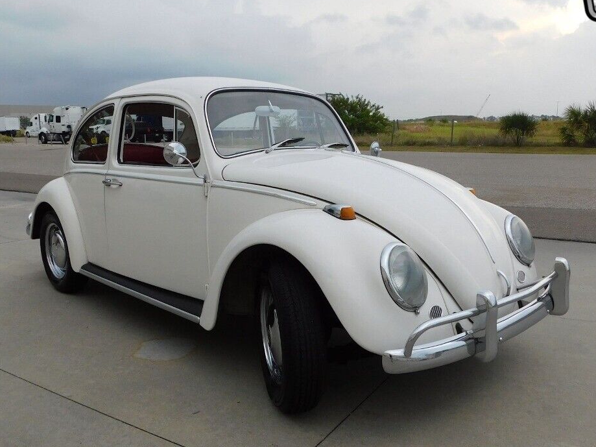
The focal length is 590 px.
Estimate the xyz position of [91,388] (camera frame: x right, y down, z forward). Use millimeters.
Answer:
(-1164, 933, 3291)

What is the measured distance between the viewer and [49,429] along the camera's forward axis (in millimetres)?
2849

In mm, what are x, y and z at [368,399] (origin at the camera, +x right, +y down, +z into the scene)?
(369, 932, 3132)

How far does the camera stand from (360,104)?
3931 centimetres

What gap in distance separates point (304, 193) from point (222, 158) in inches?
28.1

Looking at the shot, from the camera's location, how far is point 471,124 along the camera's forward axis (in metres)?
30.8

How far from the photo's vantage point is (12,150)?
32.7m

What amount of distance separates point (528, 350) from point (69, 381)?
2.83 metres

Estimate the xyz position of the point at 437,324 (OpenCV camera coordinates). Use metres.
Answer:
(0.58, 0.42, 2.50)

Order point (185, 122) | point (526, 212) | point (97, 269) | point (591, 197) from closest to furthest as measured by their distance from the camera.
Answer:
point (185, 122) < point (97, 269) < point (526, 212) < point (591, 197)

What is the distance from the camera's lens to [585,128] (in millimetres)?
25627

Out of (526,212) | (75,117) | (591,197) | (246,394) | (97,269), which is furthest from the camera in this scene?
(75,117)

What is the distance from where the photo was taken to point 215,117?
12.1 ft

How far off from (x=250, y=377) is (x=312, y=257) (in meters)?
1.11

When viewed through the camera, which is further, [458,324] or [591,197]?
[591,197]

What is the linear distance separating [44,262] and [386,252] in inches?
149

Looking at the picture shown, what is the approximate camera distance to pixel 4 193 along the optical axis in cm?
1221

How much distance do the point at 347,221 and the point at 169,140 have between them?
1640 mm

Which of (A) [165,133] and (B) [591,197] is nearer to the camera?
(A) [165,133]

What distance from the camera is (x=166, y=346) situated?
12.8 ft

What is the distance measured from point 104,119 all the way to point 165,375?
2.15m

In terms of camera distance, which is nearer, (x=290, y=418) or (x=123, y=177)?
(x=290, y=418)

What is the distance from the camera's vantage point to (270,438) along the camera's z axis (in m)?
2.76
